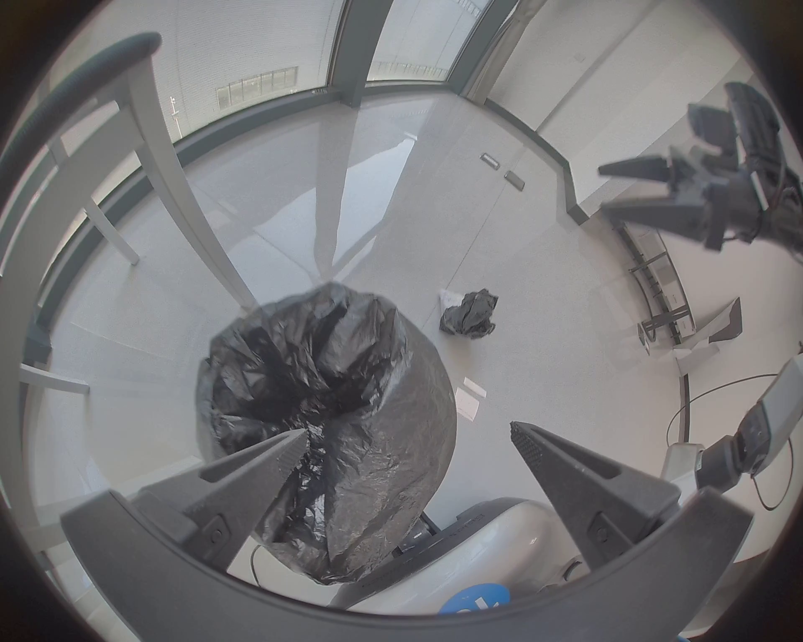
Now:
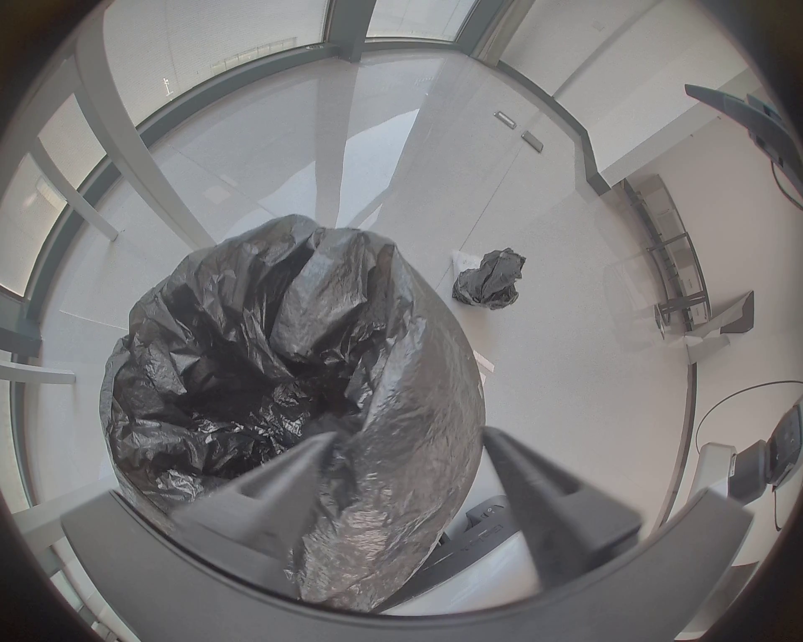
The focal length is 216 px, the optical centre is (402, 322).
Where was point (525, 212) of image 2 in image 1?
[505, 247]
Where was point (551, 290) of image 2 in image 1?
[528, 318]
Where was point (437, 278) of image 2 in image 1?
[426, 313]
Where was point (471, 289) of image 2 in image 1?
[454, 323]
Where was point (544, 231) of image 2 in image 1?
[522, 264]
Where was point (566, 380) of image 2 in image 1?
[544, 399]
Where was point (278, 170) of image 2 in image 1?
[287, 210]
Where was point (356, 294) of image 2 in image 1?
[372, 336]
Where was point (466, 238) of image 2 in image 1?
[451, 275]
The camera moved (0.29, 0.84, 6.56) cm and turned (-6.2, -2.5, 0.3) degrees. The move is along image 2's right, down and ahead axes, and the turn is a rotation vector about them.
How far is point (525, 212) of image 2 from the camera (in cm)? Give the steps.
In image 1: (505, 247)
Lens distortion: too large to triangulate
Depth ~ 56.3 cm
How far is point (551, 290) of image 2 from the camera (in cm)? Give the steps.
In image 1: (528, 318)
Lens distortion: too large to triangulate
Depth ~ 52.9 cm
